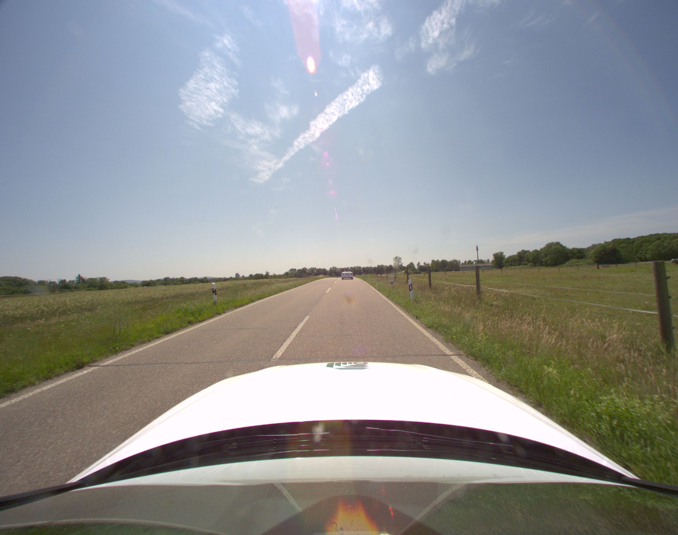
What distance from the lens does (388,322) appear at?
690 cm

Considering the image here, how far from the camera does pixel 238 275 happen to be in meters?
11.7

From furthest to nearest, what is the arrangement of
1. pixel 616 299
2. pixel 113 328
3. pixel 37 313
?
pixel 37 313
pixel 616 299
pixel 113 328

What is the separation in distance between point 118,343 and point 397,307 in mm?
7812

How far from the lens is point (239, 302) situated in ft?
35.8

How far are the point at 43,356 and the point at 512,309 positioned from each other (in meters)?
9.88

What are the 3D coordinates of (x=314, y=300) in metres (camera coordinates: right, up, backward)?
(-1.36, -1.58, -11.66)

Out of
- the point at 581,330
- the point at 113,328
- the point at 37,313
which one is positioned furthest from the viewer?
the point at 37,313

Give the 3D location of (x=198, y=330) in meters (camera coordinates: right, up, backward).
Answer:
(-3.75, -1.65, -6.54)

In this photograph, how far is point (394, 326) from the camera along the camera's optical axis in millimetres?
6383

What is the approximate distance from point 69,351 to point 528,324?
346 inches

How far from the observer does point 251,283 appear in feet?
104

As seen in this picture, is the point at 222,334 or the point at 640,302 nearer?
the point at 222,334

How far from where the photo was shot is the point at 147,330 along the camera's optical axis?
617cm

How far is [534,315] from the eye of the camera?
578 centimetres

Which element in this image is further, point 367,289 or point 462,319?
point 367,289

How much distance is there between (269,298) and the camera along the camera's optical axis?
13392 mm

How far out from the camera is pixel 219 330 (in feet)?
21.3

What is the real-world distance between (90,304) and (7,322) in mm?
3115

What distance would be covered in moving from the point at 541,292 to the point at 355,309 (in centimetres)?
753

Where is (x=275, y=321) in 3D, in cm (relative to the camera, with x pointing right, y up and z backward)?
(-197, -158, -728)

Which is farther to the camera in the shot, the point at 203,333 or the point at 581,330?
the point at 203,333

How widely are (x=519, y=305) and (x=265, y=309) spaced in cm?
838
